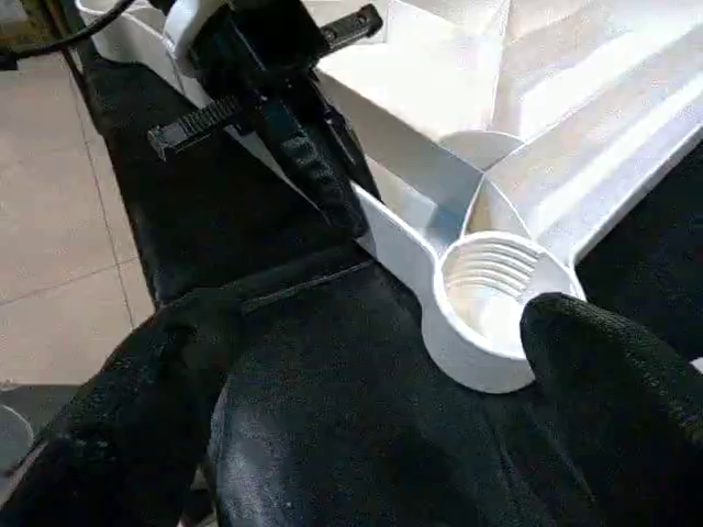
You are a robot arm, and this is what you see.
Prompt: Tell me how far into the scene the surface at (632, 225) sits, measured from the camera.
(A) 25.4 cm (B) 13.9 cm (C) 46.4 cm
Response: A

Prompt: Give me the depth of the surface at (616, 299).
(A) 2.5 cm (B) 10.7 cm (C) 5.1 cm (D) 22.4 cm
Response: D

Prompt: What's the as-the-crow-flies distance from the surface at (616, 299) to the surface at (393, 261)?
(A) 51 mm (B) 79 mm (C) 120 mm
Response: C

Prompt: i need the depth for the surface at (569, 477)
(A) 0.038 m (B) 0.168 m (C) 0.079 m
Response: B

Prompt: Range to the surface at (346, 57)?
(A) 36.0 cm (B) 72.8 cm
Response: A

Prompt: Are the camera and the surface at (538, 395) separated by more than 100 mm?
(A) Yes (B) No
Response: A

